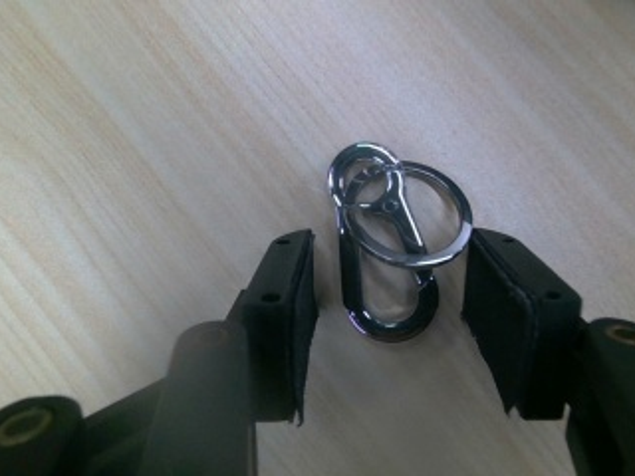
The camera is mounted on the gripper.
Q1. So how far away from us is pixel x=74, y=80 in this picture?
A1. 11.6 centimetres

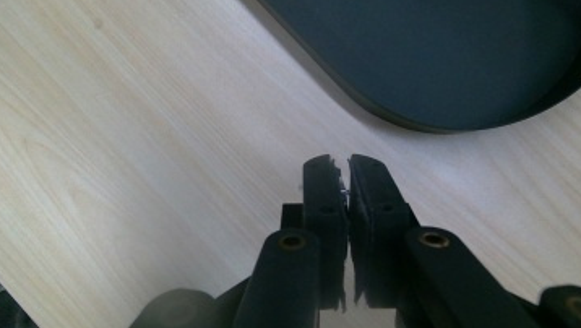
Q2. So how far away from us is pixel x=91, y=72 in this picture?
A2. 21.4 centimetres

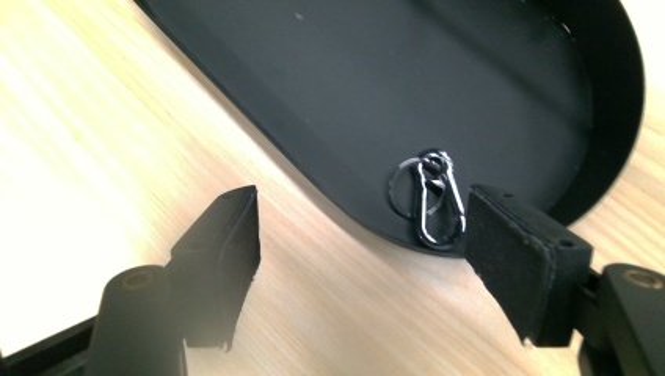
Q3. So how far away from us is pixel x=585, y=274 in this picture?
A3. 6.7 centimetres

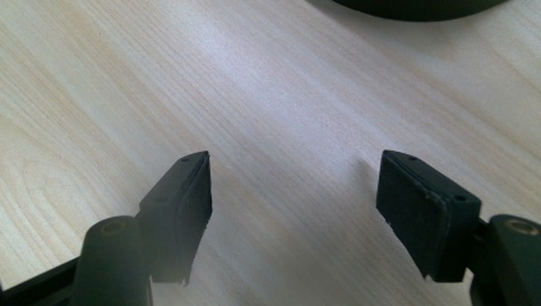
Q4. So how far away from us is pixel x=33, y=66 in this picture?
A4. 13.5 centimetres

